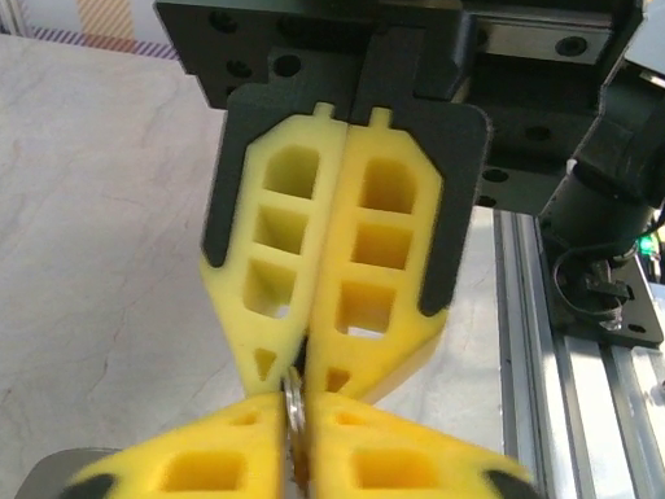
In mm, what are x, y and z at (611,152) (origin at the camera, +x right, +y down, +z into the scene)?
(177, -62, 334)

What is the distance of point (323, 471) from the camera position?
6.6cm

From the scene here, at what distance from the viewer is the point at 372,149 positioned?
98 millimetres

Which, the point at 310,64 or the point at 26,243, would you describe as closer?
the point at 310,64

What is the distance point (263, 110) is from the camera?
101 millimetres

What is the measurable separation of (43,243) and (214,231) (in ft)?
1.105

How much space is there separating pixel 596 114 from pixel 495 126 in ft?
0.071

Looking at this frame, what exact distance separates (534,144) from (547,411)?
9.14 inches

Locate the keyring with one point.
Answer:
(294, 419)

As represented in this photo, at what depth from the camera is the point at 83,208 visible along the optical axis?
40.9 cm

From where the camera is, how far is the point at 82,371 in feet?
0.977

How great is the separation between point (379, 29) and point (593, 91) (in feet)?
0.176

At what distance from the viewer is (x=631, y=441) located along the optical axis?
305 mm

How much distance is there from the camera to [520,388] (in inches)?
12.88

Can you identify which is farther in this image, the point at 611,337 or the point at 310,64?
the point at 611,337

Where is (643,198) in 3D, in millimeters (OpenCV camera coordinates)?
(202, -33, 344)

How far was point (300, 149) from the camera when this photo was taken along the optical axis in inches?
3.97

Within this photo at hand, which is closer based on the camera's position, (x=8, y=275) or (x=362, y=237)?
(x=362, y=237)
